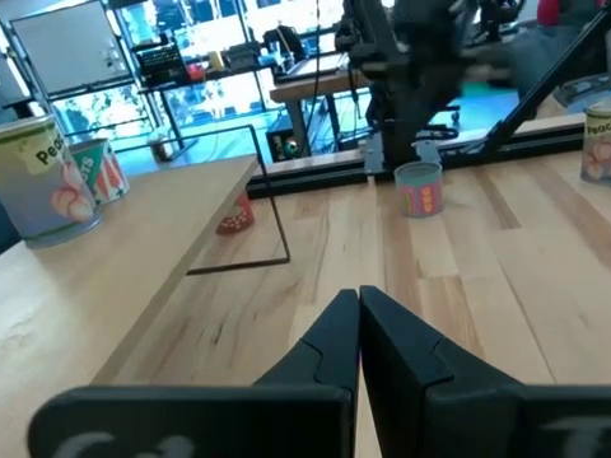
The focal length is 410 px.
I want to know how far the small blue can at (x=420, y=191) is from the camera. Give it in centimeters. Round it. About 55 centimeters.
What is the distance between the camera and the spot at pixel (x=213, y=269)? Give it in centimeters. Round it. About 56 centimeters.
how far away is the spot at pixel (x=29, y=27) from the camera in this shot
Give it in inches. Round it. About 156 inches.
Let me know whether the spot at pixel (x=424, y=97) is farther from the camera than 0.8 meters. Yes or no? No.
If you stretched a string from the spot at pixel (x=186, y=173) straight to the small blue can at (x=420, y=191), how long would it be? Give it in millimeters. About 300 millimeters.
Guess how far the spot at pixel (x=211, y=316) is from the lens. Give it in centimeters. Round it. About 47 centimeters.
